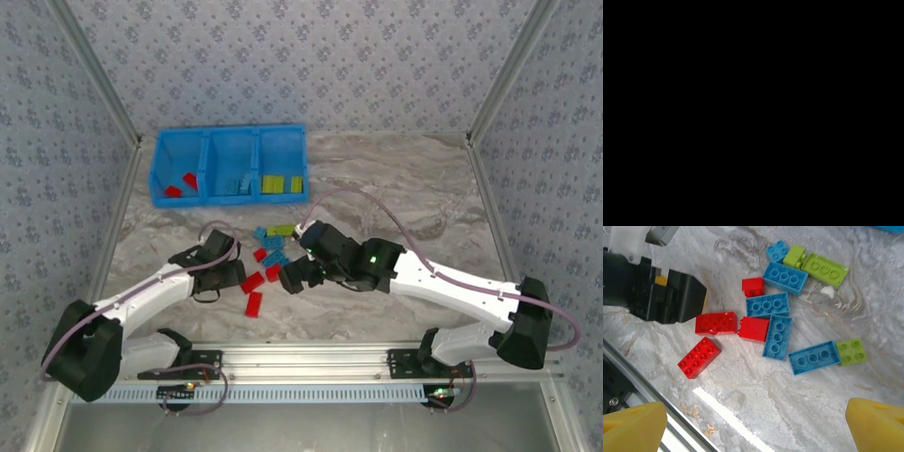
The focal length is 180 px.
1. Depth reading at pixel (735, 336)?
a: 30 cm b: 17 cm
a
2. What distance is the red bricks at (715, 323) from the camera at?
a: 100 cm b: 54 cm c: 29 cm d: 16 cm
c
3. Between the red bricks at (715, 323) and pixel (625, 279), how far is it?
a: 6 cm b: 13 cm
b
4. Tell me if pixel (841, 310) is beyond 20 cm from the camera.
a: Yes b: No
a
5. Which one is deeper in the image, pixel (611, 287) or pixel (693, 265)?
a: pixel (611, 287) b: pixel (693, 265)
b
